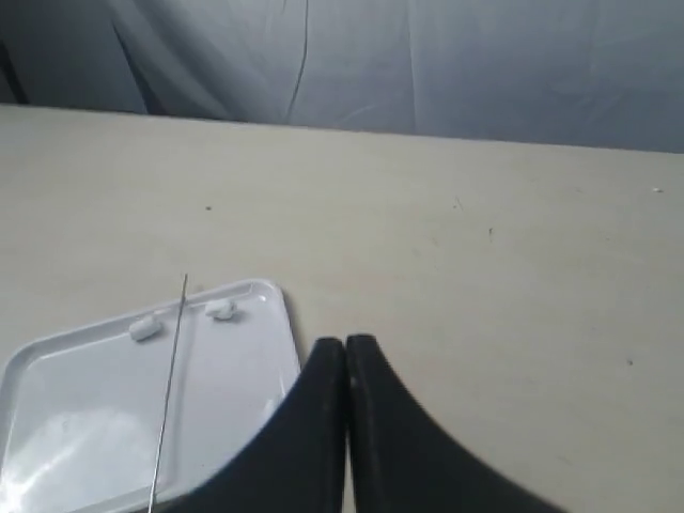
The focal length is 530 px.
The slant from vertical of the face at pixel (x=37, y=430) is 90°.
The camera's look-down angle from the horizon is 41°.
